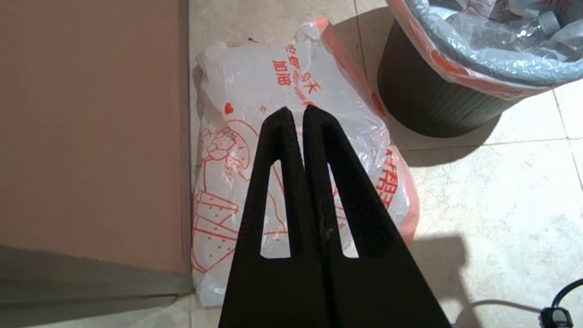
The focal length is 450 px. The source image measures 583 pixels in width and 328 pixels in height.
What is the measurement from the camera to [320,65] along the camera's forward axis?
695mm

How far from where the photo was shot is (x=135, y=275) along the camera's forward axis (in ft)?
1.345

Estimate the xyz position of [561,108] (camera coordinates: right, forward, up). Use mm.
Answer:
(441, 772, 93)

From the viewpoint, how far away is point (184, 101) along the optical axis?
0.705 metres

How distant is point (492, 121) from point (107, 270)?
647 mm

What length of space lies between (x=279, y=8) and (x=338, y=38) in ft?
0.409

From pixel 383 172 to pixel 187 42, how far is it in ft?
1.351

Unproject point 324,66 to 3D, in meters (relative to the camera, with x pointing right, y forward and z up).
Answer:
(0.048, 0.695, 0.151)

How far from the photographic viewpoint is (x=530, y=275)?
0.705m

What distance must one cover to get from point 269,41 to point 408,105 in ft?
0.913

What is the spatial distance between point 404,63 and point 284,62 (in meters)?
0.169

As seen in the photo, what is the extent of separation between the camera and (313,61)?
69.7 cm

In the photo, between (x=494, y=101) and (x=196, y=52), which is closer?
(x=494, y=101)

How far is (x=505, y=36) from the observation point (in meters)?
0.540

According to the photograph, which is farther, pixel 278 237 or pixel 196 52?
pixel 196 52

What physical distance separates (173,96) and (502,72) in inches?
16.45

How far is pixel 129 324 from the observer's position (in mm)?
665

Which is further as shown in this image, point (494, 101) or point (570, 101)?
point (570, 101)

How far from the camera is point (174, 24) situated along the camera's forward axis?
0.699 meters

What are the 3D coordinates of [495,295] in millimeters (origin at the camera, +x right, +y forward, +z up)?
(298, 697, -193)

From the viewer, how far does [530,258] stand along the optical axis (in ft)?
2.335
